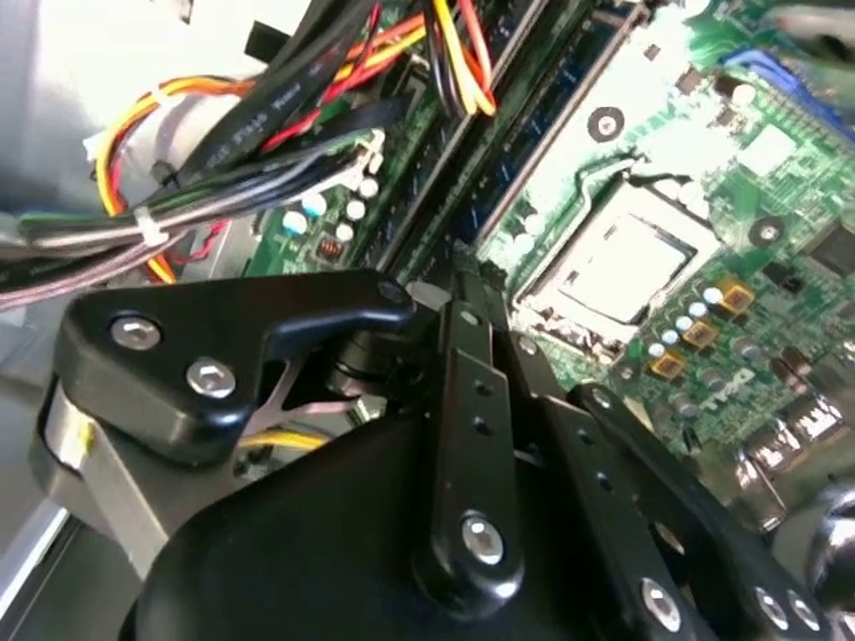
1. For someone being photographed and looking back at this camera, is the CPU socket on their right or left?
Left
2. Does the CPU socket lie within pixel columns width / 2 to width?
Yes
